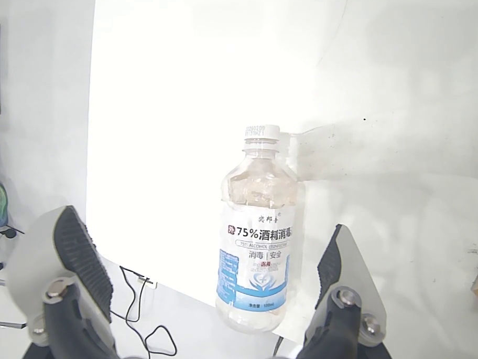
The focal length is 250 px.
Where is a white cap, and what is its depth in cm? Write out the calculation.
Pixel: (253, 132)
Endpoints: (245, 131), (279, 132)
Size in pixels = sqrt((279 - 245)^2 + (132 - 131)^2) = 34 px
Real size ≈ 2.7 cm
Depth = focal length * real size / size in pixels = 250 * 2.7 / 34 = 19.9 cm
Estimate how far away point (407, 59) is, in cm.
18.3
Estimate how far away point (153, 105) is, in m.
0.285
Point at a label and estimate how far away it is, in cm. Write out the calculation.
Pixel: (256, 235)
Endpoints: (219, 255), (289, 259)
Size in pixels = sqrt((289 - 219)^2 + (259 - 255)^2) = 70 px
Real size ≈ 6.0 cm
Depth = focal length * real size / size in pixels = 250 * 6.0 / 70 = 21.4 cm
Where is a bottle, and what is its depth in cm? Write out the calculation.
Pixel: (258, 191)
Endpoints: (251, 333), (262, 125)
Size in pixels = sqrt((262 - 251)^2 + (333 - 125)^2) = 208 px
Real size ≈ 17.4 cm
Depth = focal length * real size / size in pixels = 250 * 17.4 / 208 = 20.9 cm
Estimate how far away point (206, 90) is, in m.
0.256
